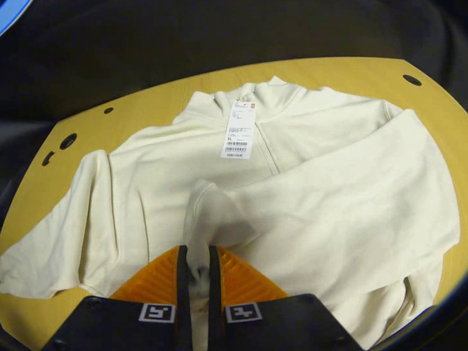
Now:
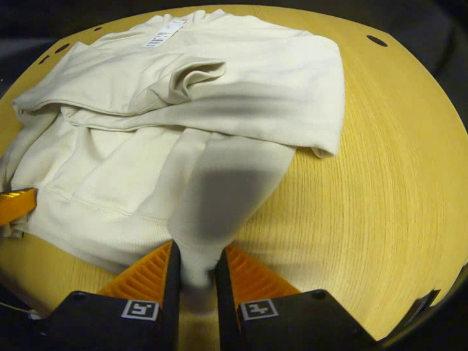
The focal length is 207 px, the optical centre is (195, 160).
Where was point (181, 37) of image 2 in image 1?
[271, 136]
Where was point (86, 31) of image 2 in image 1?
[93, 112]
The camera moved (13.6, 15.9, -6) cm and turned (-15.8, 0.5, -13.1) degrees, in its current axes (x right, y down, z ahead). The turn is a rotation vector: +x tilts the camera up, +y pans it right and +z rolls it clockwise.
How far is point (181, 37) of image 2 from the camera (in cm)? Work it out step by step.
In image 1: (271, 136)
Lens distortion: too large to triangulate
Estimated depth ~ 29.7 cm
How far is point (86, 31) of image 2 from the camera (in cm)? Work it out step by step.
In image 1: (93, 112)
Lens distortion: too large to triangulate
Estimated depth ~ 47.2 cm
